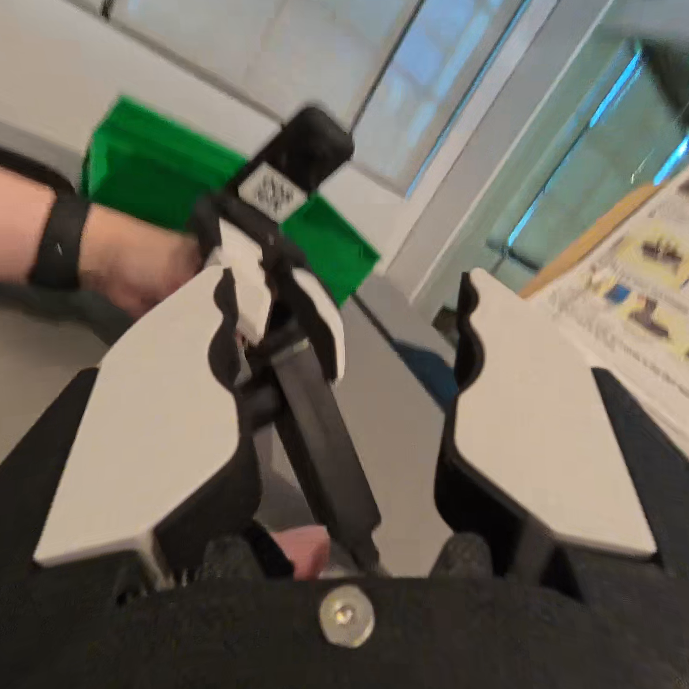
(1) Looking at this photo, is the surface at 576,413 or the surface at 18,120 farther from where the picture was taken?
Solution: Between the surface at 576,413 and the surface at 18,120, the one lying at greater depth is the surface at 18,120.
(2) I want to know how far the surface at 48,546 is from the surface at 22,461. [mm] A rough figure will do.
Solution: The surface at 22,461 lies at a distance from the surface at 48,546 of about 17 millimeters.
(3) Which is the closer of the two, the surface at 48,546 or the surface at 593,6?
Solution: Of the surface at 48,546 and the surface at 593,6, the lower depth value goes to the surface at 48,546.
